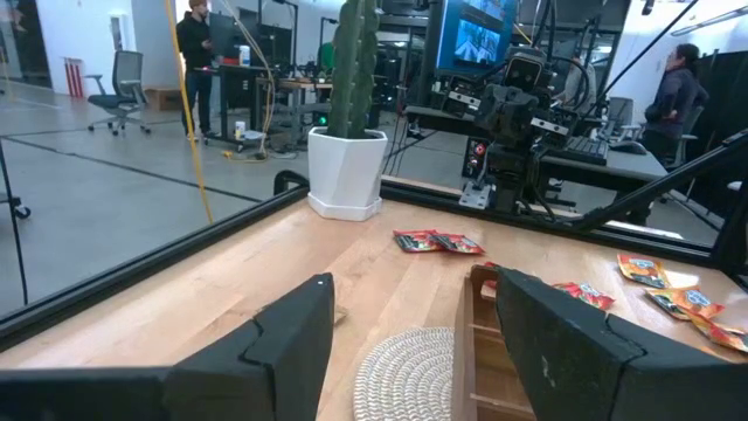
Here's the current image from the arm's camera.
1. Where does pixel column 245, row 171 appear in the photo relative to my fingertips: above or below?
In the photo, pixel column 245, row 171 is above the fingertips.
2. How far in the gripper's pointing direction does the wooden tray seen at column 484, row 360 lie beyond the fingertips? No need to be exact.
I'd say 17 centimetres.
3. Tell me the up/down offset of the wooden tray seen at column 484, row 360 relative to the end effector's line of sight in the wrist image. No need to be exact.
Move 18 centimetres down.
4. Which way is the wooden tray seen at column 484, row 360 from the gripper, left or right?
Right, no doubt.
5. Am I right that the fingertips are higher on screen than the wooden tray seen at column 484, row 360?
Yes.
